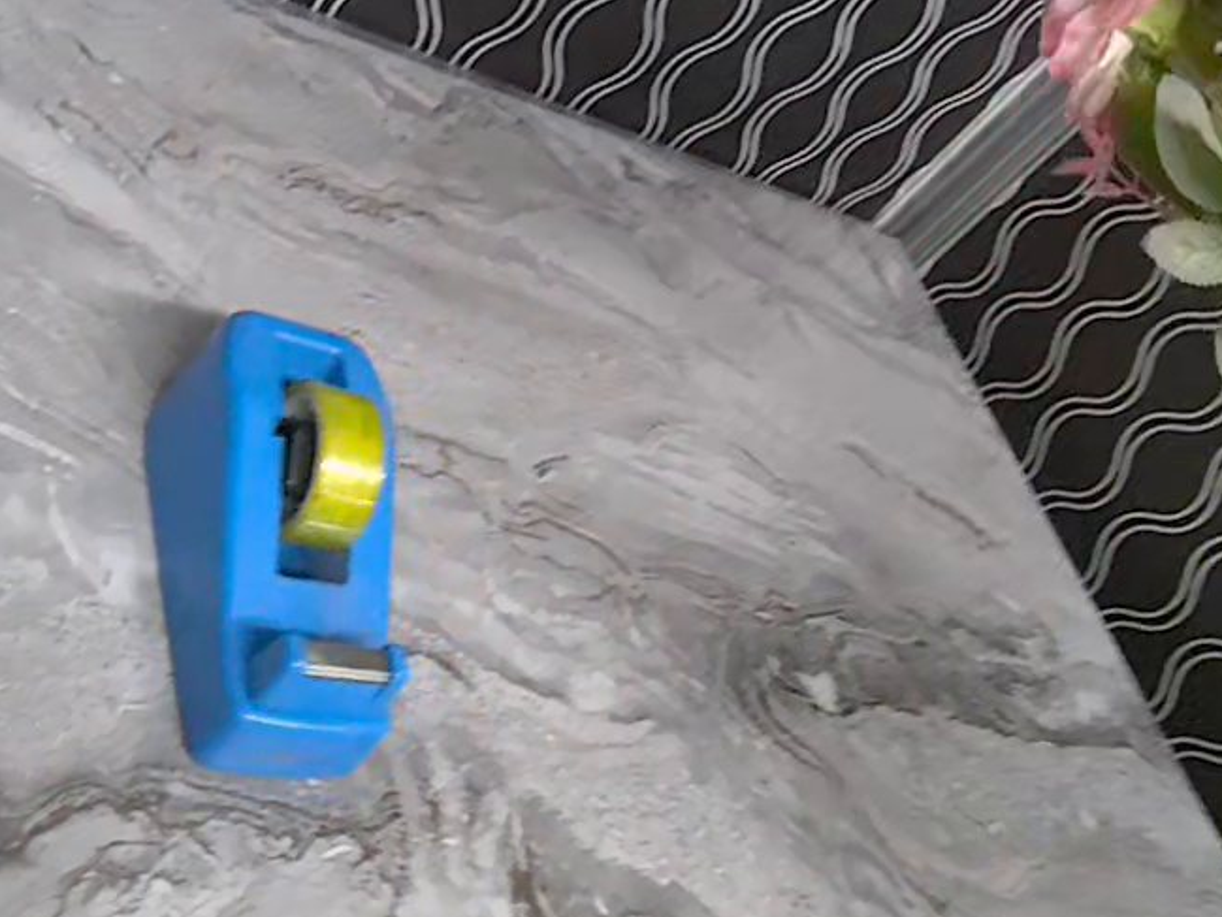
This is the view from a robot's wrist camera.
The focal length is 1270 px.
The depth of the blue tape dispenser at (273, 420) is 33.6 cm.
Side to side, the width of the blue tape dispenser at (273, 420) is about 6.2 cm.
Measured along its longest side, the blue tape dispenser at (273, 420) is about 11.7 cm.
